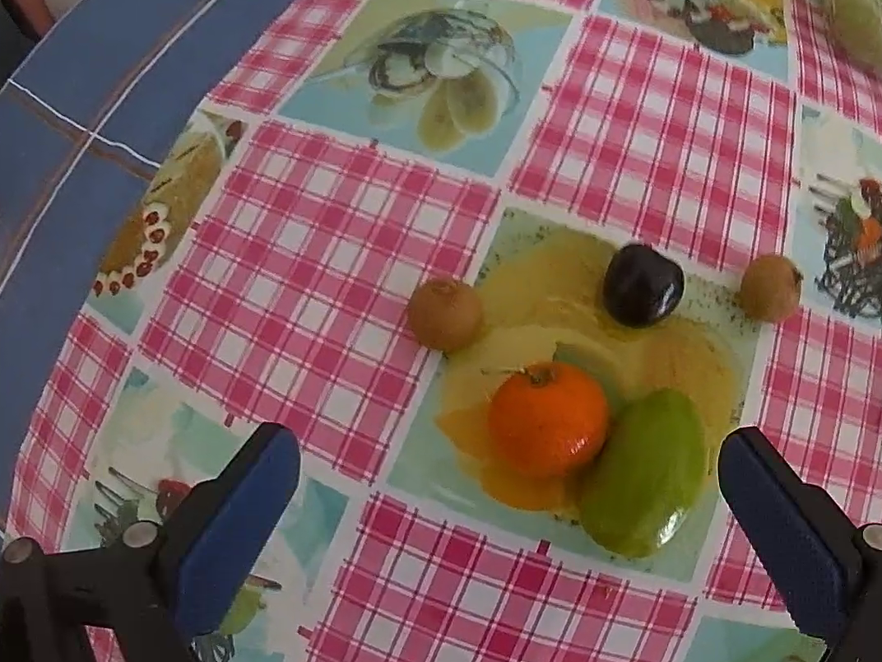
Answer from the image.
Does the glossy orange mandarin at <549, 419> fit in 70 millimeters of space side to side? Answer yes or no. yes
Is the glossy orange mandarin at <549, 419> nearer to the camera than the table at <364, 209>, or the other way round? the glossy orange mandarin
